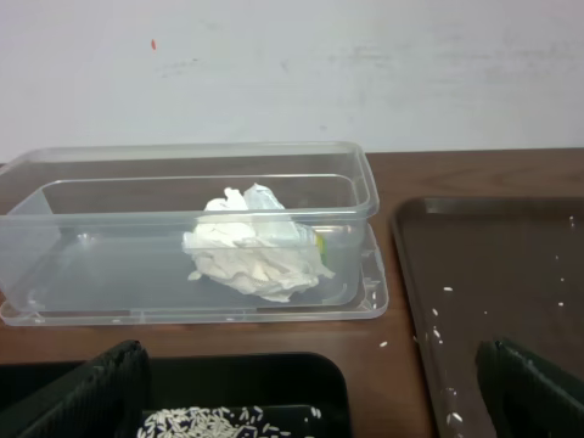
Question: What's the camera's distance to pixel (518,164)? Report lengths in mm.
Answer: 549 mm

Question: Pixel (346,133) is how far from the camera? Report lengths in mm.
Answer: 594 mm

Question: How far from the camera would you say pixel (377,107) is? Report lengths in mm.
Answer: 572 mm

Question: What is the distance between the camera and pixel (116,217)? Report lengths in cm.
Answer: 27.2 cm

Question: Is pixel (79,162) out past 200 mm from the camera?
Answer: yes

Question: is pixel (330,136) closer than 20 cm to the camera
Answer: no

